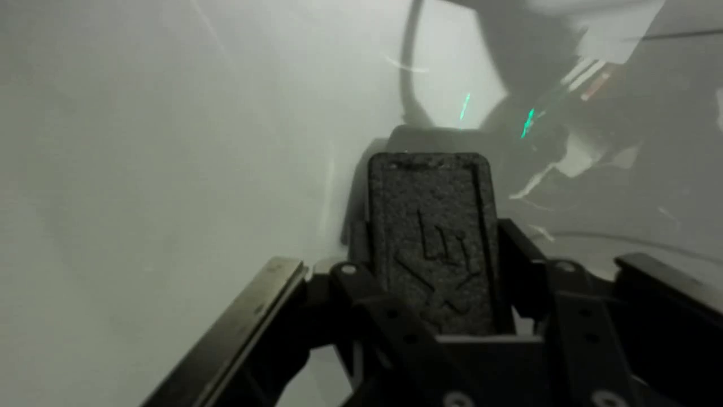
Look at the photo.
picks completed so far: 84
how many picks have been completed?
84 picks have been completed so far.
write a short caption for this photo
a dark rectangular block with carved markings sits between the jaws of a black gripper over a shiny pale surface.
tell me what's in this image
it's a close-up from a gripper's camera showing a dark, rough block with scratched lines on it, above a glossy whitish surface with reflections and a couple of small green glints.
Tell me the distance from the viewpoint to the eraser at 429,226. (in cm)
I'd estimate 15.0 cm.
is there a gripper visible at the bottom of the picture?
yes, a black gripper shows at the bottom of the picture.
depth from camera for the surface at 575,321
(in cm)
I'd estimate 9.3 cm.
